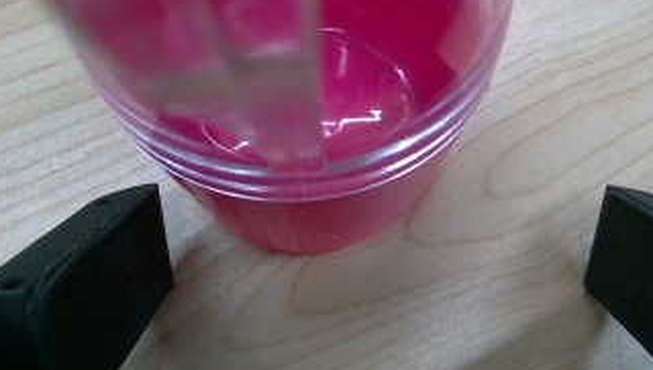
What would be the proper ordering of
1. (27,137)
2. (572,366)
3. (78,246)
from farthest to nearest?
(27,137)
(572,366)
(78,246)

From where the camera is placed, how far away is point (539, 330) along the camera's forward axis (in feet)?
0.296

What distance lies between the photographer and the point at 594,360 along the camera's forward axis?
88 mm

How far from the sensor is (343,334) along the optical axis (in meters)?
0.092

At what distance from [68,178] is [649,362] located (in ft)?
0.443

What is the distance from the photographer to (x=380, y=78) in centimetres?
10.0

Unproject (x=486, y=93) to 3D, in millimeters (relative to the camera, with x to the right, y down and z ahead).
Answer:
(40, -23, 109)

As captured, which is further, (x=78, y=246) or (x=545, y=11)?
(x=545, y=11)

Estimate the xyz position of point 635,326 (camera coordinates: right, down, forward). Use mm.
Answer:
(53, 24, 73)

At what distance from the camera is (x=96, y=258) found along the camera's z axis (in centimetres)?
6.6

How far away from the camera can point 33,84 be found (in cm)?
11.7

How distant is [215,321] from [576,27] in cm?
11.8

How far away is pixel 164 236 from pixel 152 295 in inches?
0.45

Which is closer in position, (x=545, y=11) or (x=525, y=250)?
(x=525, y=250)

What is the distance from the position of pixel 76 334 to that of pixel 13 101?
0.268ft

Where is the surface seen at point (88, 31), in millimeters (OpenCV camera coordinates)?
(-59, -38, 112)

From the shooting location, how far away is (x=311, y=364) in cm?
9.0

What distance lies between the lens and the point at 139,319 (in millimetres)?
76

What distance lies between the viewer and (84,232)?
0.068 metres

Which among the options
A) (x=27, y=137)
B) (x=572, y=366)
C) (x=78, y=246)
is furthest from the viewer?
(x=27, y=137)

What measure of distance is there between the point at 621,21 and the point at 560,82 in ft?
0.092

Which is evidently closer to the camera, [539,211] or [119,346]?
[119,346]
